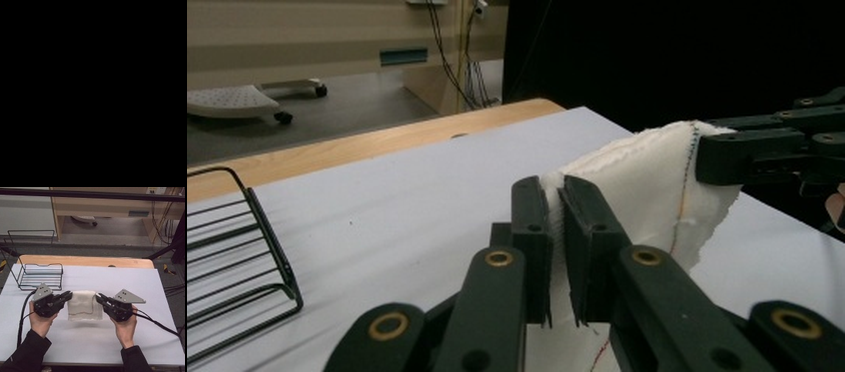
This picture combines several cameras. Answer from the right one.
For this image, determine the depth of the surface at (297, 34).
116.2 cm

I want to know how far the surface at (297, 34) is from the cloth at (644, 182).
141.2 cm

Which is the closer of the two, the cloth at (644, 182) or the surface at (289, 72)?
the cloth at (644, 182)

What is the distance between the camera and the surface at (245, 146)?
139.4 cm

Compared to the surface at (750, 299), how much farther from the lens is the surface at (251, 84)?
84.7 cm

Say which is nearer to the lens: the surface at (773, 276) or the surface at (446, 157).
the surface at (773, 276)

